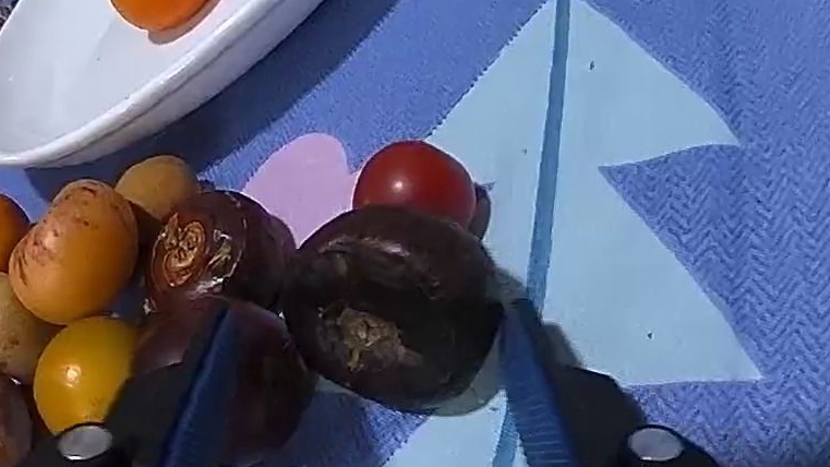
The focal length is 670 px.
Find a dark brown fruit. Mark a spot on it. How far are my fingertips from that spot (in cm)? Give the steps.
Where the fingertips would meet: at (380, 330), depth ≈ 12.9 cm
Dark brown fruit: at (388, 316), depth ≈ 11.7 cm
Forward = object depth − fingertip depth = 11.7 − 12.9 = -1.2 cm
Right of the fingertips ≈ 0.1 cm
Down from the fingertips ≈ -0.6 cm
Distance = √(forward² + right² + down²) = √((-1.2)² + 0.1² + (-0.6)²) = 1.3 cm
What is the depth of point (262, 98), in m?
0.221
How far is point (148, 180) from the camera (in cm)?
19.0
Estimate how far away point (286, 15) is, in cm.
19.6
